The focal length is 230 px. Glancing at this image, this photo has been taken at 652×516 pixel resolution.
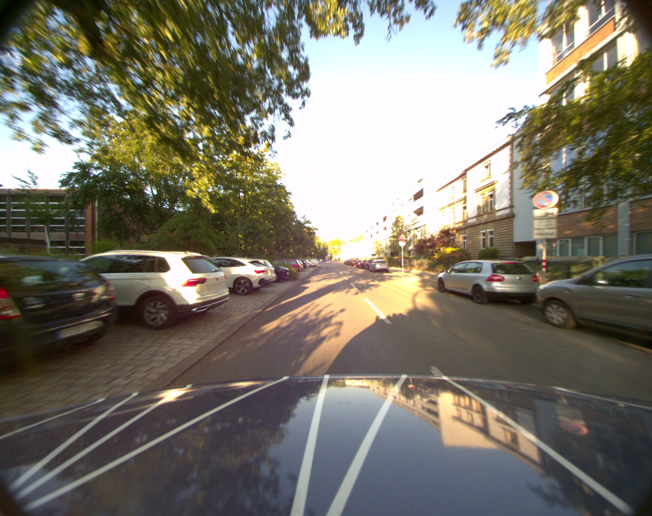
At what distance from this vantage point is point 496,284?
7.22 meters

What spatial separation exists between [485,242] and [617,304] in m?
24.5

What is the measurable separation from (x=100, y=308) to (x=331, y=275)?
758 inches

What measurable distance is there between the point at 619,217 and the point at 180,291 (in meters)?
19.8

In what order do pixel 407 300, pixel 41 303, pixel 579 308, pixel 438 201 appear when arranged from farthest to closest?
pixel 438 201
pixel 407 300
pixel 579 308
pixel 41 303

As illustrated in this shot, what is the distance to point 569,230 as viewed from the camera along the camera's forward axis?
1443 cm

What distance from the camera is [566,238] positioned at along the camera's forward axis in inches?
574

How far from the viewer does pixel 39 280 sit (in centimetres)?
306

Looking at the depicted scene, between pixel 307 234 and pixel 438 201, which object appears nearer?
pixel 438 201

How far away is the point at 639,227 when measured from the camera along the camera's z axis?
11.2m

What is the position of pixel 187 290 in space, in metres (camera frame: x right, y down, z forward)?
(-2.93, 0.62, 4.79)

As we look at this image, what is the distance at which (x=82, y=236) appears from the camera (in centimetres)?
2396

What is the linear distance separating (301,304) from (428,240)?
23.7 meters

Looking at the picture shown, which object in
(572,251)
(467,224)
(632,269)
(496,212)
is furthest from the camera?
(467,224)

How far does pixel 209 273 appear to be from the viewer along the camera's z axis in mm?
5681

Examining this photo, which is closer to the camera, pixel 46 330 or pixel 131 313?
pixel 46 330

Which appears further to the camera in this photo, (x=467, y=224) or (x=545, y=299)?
(x=467, y=224)

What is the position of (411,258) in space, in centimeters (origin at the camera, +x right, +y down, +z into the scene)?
(1365, -27, 3713)

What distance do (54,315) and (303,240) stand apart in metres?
39.5

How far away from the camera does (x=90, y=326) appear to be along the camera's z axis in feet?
11.0

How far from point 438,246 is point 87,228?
37.9 metres

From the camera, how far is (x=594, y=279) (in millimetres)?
4357

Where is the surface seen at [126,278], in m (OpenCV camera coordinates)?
(-4.13, 0.36, 4.70)
